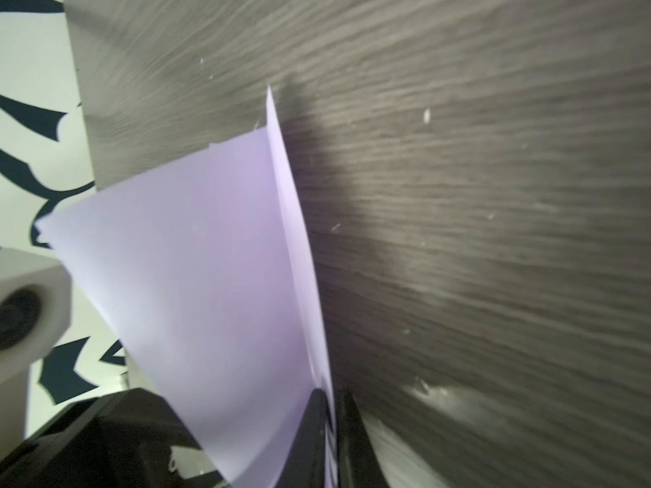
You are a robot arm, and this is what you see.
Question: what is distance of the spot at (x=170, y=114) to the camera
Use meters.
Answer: Estimated at 0.181 meters.

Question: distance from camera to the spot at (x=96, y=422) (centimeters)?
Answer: 12.1 centimeters, roughly.

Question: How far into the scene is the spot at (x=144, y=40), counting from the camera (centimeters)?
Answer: Approximately 19.2 centimeters.

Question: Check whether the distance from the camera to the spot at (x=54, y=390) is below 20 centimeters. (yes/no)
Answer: No.

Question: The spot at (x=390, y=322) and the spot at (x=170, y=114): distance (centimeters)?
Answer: About 18.4 centimeters.

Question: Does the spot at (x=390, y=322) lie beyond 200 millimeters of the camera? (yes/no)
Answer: No.

